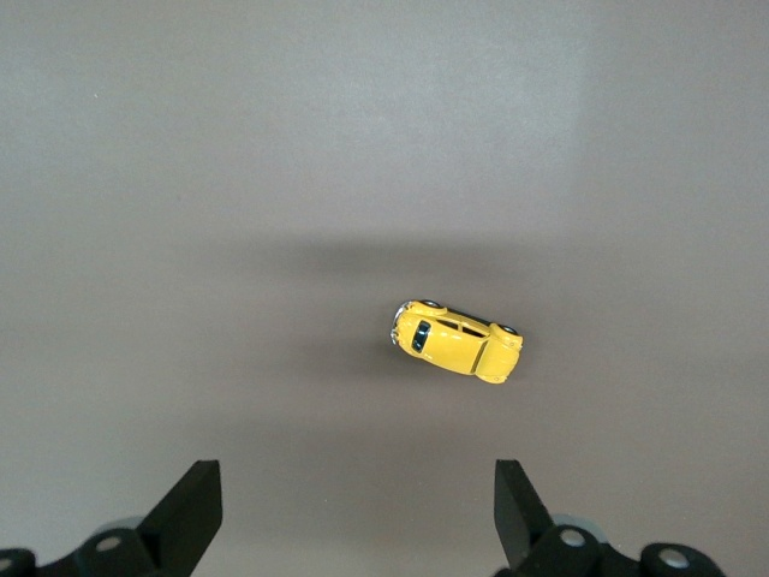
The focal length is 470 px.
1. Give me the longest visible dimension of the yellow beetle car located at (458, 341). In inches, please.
4.2
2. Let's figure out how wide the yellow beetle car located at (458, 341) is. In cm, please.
4.8
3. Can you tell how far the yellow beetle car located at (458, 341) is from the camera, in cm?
36.7
